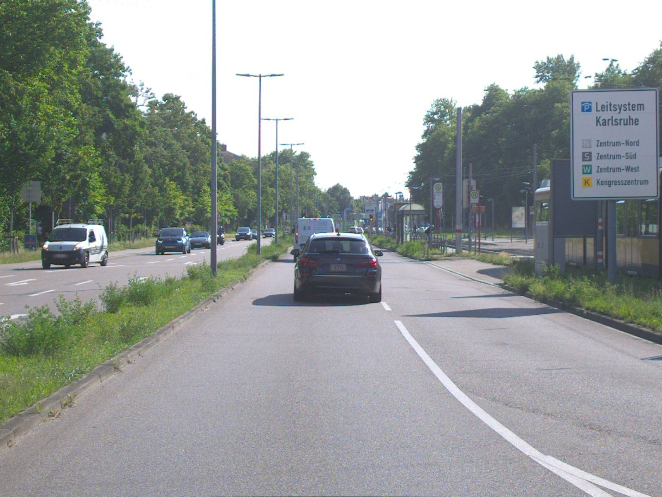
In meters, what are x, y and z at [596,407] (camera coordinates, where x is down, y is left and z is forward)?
(1.38, -2.33, 12.50)

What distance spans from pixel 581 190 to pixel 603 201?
6001 mm

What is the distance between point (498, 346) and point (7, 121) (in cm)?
5122

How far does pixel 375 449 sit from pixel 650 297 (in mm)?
18230

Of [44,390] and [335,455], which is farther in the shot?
[44,390]

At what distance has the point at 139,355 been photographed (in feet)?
52.8

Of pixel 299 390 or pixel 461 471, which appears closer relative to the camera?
pixel 461 471

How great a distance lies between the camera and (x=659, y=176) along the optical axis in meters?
30.9

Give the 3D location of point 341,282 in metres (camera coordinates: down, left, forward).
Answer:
(0.68, -0.20, 28.65)

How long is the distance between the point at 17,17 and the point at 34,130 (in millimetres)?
8576

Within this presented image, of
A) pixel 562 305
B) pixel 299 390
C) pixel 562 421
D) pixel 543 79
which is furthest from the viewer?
pixel 543 79

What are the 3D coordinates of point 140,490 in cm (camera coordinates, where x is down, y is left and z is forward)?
(141, 112, 831)

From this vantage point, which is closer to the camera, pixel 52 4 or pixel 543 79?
pixel 543 79

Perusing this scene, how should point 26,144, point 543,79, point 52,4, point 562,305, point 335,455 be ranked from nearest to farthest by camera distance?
point 335,455 → point 562,305 → point 543,79 → point 26,144 → point 52,4

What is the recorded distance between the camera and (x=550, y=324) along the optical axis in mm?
23698

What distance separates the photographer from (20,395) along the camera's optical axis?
37.8 ft

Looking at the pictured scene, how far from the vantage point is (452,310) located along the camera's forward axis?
27200mm

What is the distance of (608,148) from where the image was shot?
31.0 meters

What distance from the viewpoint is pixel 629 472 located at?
914cm

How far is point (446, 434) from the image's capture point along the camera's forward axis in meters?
10.6

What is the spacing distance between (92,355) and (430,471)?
22.3 feet

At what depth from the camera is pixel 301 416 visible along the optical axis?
1171cm

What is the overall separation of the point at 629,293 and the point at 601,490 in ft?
66.4
